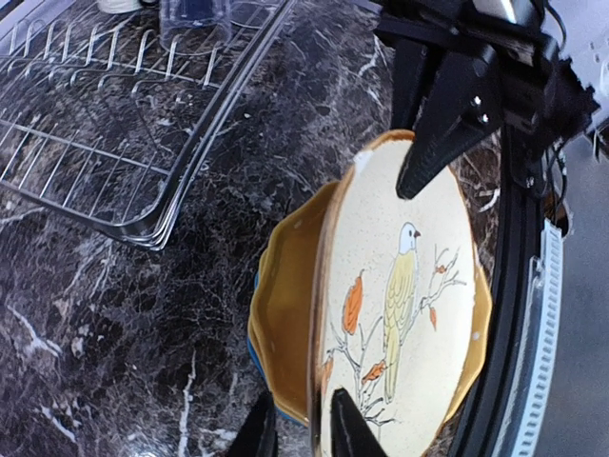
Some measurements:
the depth at the point at (71,154)? Roughly is fine.
266 millimeters

Estimate how far from the lens the point at (256,233) is. Roughly is fine.
274 millimeters

how far away is the point at (249,271) from the camera in this shot
Roughly is fine.
260 millimeters

whats closer to the camera the point at (542,347) or the point at (390,52)
the point at (542,347)

If you measured straight from the point at (43,288) to the point at (256,233) with a ruler, what would you get? Roughly is fine.
196 millimeters

Depth to the point at (43,288), please. Roughly is fine.
217 millimeters

How far does the camera sit from the point at (472,245)? Roughly is fine.
225 millimeters

